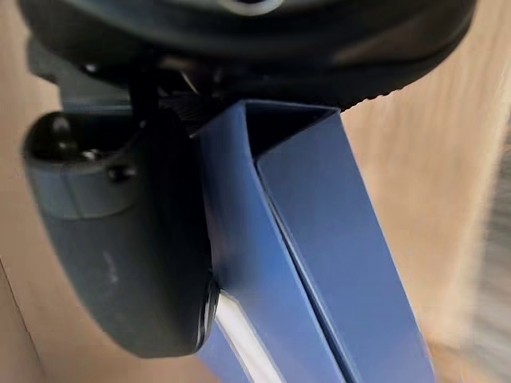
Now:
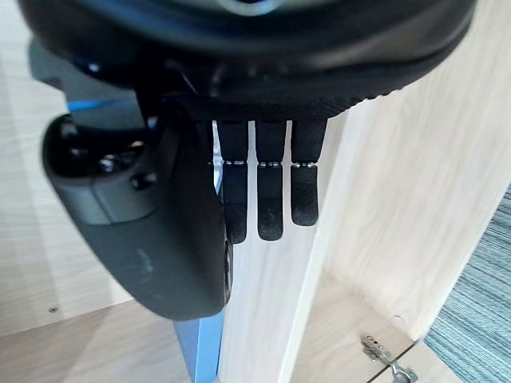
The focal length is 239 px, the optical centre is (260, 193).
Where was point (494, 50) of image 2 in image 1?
[455, 80]
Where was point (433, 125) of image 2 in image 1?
[416, 146]
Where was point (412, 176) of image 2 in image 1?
[407, 192]
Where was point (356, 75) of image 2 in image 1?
on the gripper
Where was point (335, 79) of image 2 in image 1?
on the gripper
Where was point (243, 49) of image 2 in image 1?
on the gripper
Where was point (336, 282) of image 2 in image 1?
hidden
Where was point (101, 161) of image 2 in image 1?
on the gripper
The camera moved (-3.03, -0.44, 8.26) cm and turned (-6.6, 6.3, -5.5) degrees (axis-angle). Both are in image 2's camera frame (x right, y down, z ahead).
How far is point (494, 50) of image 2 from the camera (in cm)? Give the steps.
Same point in image 1: (455, 80)
Lens distortion: too large to triangulate
Depth by eye ≈ 33.5 cm
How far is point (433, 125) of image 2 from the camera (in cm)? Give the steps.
Same point in image 1: (416, 146)
Lens distortion: small
Corrected for the turn = (416, 146) rotated by (6.6, -6.3, 5.5) degrees = (389, 134)
Parallax in x = 389 - 433 = -44 px
Pixels from centre = 389 - 260 = 129 px
Depth = (focal length × move right - pixels from centre × move ahead) / parallax = (239 × (-3.03) - 129 × 8.26) / (-44) = (-724.17 - 1065.54) / (-44) = -1789.71 / (-44) = 40.7 cm
